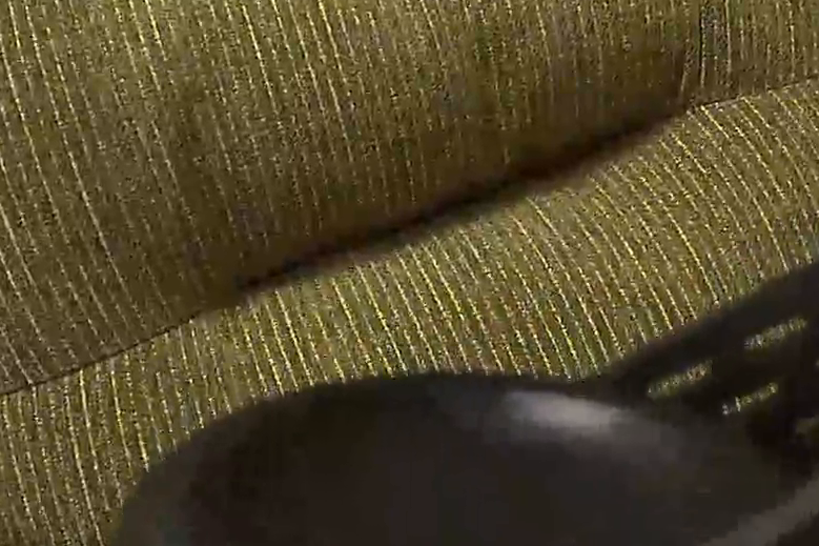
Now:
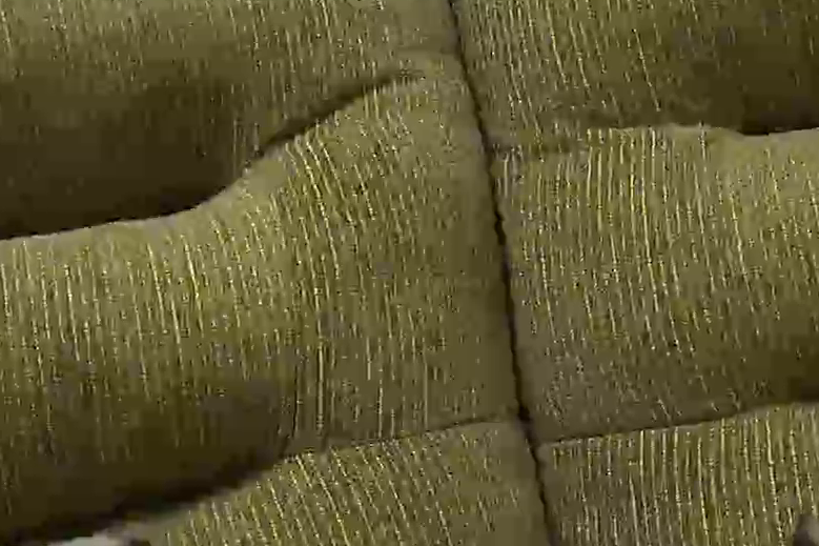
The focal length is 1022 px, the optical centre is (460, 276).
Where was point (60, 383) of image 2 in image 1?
[455, 46]
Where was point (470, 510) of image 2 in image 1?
out of view
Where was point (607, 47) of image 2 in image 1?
out of view
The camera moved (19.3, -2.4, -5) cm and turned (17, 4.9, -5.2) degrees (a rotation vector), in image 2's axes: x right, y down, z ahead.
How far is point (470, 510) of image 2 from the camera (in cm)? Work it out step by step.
In image 1: out of view, so can't triangulate
Estimated depth ≈ 66.0 cm
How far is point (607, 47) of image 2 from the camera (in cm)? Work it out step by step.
In image 1: out of view, so can't triangulate
Estimated depth ≈ 75.2 cm
